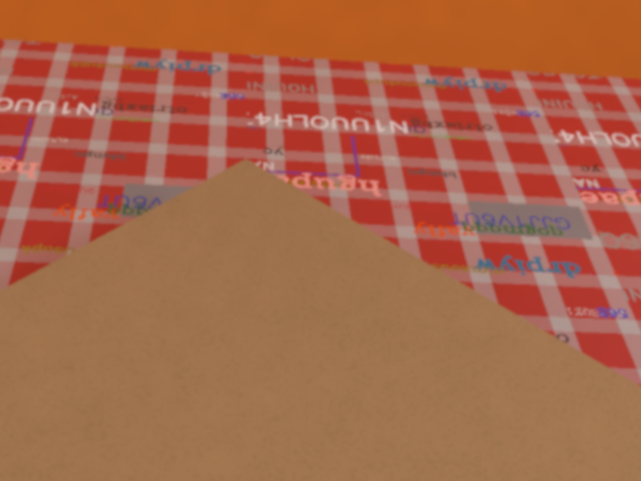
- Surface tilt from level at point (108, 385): 0°
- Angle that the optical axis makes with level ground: 38°
